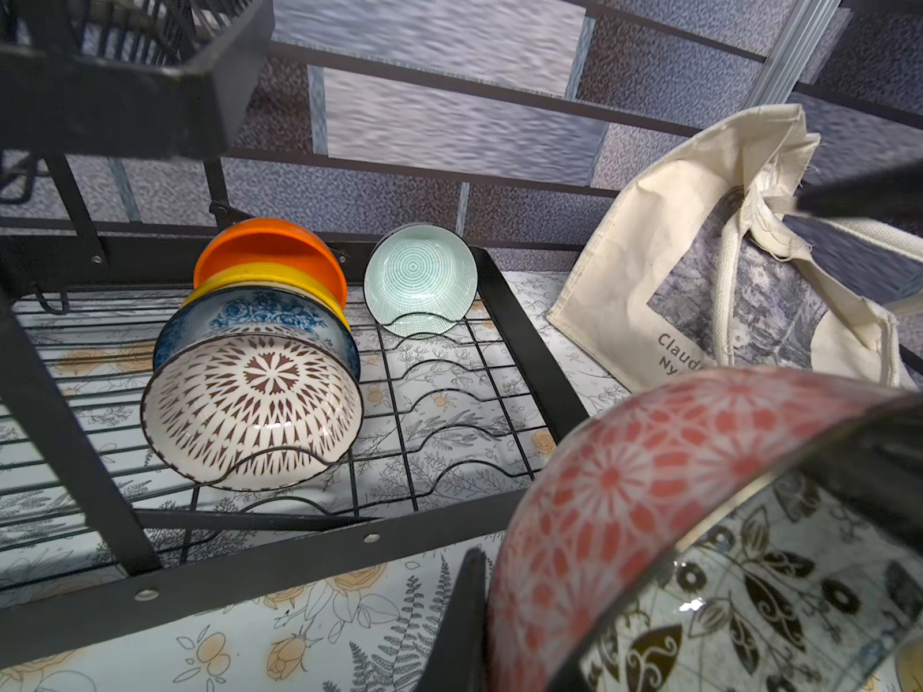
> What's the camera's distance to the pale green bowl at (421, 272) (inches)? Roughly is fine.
15 in
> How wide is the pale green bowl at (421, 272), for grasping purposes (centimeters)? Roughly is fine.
11 cm
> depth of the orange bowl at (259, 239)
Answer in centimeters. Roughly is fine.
29 cm
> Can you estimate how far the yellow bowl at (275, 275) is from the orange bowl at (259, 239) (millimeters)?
61 mm
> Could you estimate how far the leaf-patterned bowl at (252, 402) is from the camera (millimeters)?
267 mm
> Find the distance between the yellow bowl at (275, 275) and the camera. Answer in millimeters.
247 mm
